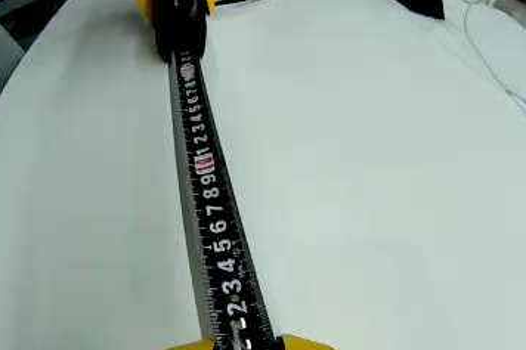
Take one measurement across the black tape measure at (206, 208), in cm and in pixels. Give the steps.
Actual size ≈ 2.8 cm
Opposite edges: (183, 215), (234, 200)
Apparent size = √((234 − 183)² + (215 − 200)²) = 53 px
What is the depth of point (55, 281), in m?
0.14
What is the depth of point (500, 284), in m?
0.14
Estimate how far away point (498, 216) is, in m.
0.17
